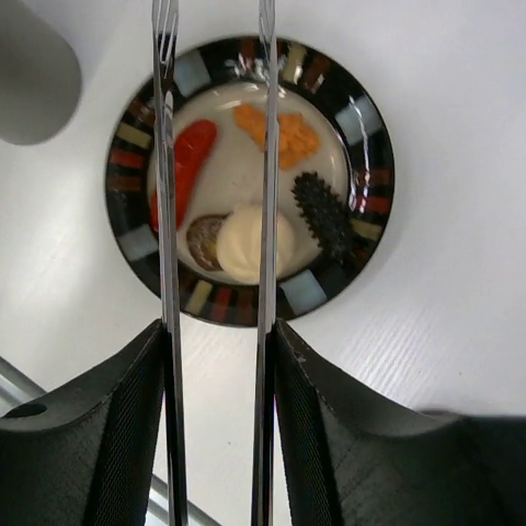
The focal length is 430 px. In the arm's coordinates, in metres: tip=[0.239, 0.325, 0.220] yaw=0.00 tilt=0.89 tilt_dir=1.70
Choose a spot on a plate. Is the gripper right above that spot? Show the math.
Plate: pixel (219, 76)
Spot straight below the gripper: (256, 295)
Offset right in the image ≈ -0.030 m
Offset up in the image ≈ 0.172 m
Image right, in the arm's axes = (cos(yaw), sin(yaw)) = (cos(0.00), sin(0.00)) = (1.000, 0.000)
Image up, in the arm's axes = (-sin(yaw), cos(yaw)) = (0.000, 1.000)
Move = offset right * image right + offset up * image up = -0.030 * (1.000, 0.000) + 0.172 * (0.000, 1.000) = (-0.030, 0.172) m
Target = tip + move = (0.239, 0.325) + (-0.030, 0.172) = (0.209, 0.497) m
Distance to move = sqrt((-0.030)^2 + 0.172^2) = 0.175 m
Lined up (within 0.02 m)? 0.175 >= 0.02, so no
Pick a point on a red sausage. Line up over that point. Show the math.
Red sausage: pixel (195, 143)
Spot straight below the gripper: (256, 295)
Offset right in the image ≈ -0.046 m
Offset up in the image ≈ 0.116 m
Image right, in the arm's axes = (cos(yaw), sin(yaw)) = (cos(0.00), sin(0.00)) = (1.000, 0.000)
Image up, in the arm's axes = (-sin(yaw), cos(yaw)) = (0.000, 1.000)
Move = offset right * image right + offset up * image up = -0.046 * (1.000, 0.000) + 0.116 * (0.000, 1.000) = (-0.046, 0.116) m
Target = tip + move = (0.239, 0.325) + (-0.046, 0.116) = (0.193, 0.441) m
Distance to move = sqrt((-0.046)^2 + 0.116^2) = 0.125 m
Lined up before moving (within 0.02 m)? 0.125 >= 0.02, so no
